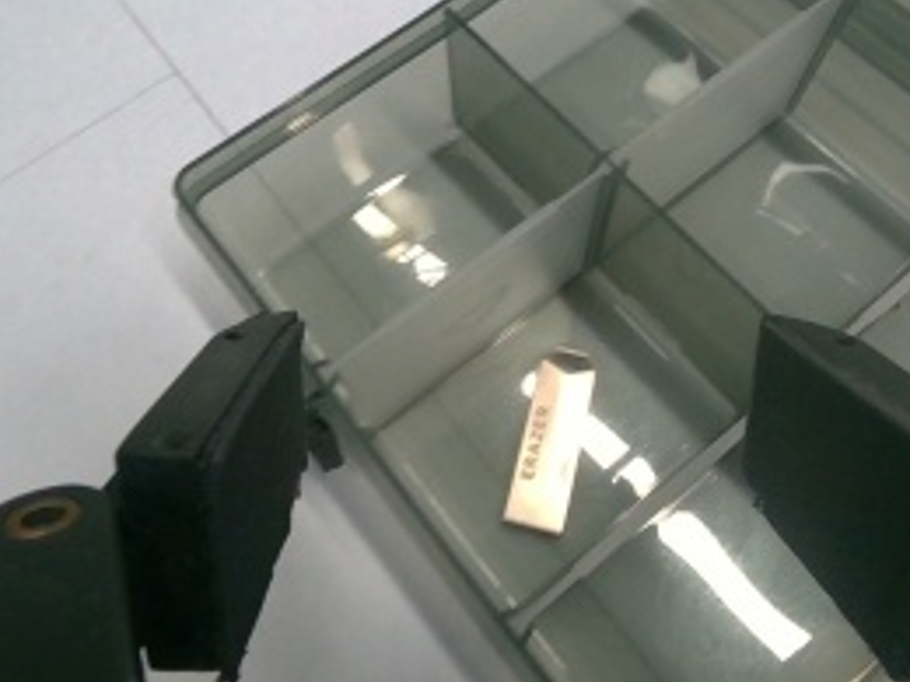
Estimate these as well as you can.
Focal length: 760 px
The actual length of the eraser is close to 4 cm.
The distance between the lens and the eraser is 15 cm.
